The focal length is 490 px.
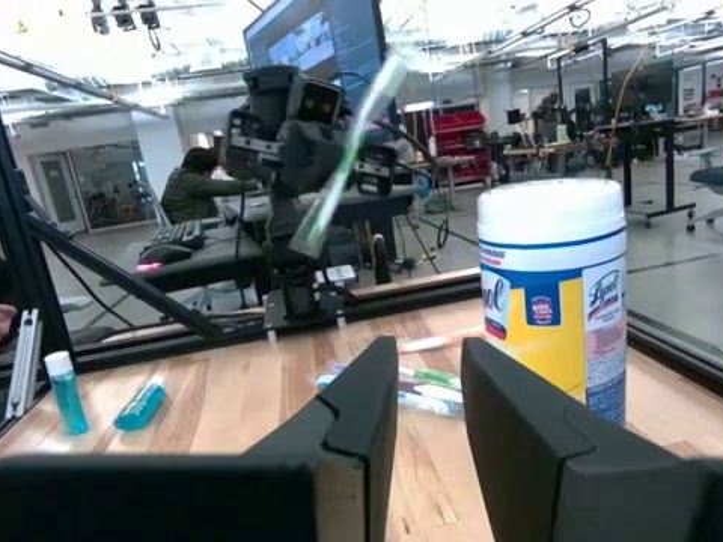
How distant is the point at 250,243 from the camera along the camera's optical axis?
48.18 inches

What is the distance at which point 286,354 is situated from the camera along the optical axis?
2.255 ft

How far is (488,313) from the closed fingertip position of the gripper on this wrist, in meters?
0.29

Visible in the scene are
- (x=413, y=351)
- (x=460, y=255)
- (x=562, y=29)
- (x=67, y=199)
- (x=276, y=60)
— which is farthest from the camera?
(x=562, y=29)

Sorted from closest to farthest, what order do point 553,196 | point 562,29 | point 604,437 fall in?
point 604,437, point 553,196, point 562,29

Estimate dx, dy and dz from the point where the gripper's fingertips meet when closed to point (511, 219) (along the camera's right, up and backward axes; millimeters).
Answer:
(91, 56, -235)

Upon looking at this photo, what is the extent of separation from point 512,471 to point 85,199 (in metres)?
5.72

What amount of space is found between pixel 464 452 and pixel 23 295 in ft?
2.09

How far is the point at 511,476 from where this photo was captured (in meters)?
0.07

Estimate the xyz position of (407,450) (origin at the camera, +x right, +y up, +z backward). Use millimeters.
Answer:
(41, -158, -429)

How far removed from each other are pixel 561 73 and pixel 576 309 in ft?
18.67

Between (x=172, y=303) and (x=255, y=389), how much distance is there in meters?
0.23

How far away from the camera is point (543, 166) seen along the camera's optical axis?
5.40 metres

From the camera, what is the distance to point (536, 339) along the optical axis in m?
0.35

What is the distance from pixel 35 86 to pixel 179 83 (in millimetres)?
1281

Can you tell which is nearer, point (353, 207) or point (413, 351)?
point (413, 351)

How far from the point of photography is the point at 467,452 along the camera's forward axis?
41.3 cm

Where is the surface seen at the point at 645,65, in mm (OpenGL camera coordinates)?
(2706, 1958, -4526)

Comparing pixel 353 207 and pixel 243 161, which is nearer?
pixel 243 161

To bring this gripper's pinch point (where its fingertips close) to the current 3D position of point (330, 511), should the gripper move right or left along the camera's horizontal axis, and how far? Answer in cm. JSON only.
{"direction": "left", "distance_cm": 1.8}

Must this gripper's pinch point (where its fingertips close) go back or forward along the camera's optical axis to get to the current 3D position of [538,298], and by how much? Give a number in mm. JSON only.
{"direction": "forward", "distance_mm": 234}

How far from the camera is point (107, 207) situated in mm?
5074

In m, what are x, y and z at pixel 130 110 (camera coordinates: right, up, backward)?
(-2.279, 1.586, -4.929)

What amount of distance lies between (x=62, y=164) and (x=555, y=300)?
5.58 m

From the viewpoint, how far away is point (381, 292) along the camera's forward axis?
836 mm

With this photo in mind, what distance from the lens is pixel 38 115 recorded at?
15.664 ft

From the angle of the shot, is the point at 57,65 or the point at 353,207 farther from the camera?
the point at 57,65
